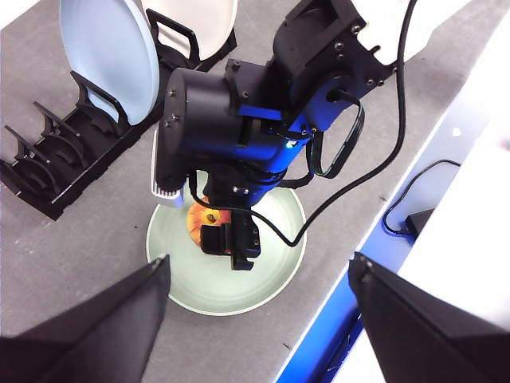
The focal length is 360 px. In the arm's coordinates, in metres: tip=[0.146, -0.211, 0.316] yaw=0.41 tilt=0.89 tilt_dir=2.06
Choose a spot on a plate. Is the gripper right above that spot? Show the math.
Plate: at (275, 264)
Going straight down, the gripper lands at: (291, 357)
Error right in the picture ≈ -0.015 m
Error up in the picture ≈ 0.101 m
Picture right, in the arm's axes = (cos(yaw), sin(yaw)) = (cos(0.41), sin(0.41)) = (0.917, 0.399)
Picture up, in the arm's axes = (-sin(yaw), cos(yaw)) = (-0.399, 0.917)
Move = error right × picture right + error up × picture up = -0.015 × (0.917, 0.399) + 0.101 × (-0.399, 0.917) = (-0.054, 0.087) m
Target = tip + move = (0.146, -0.211) + (-0.054, 0.087) = (0.092, -0.124) m
Distance to move = √((-0.054)² + 0.087²) = 0.102 m
Lined up (within 0.02 m)? 0.102 ≥ 0.02, so no
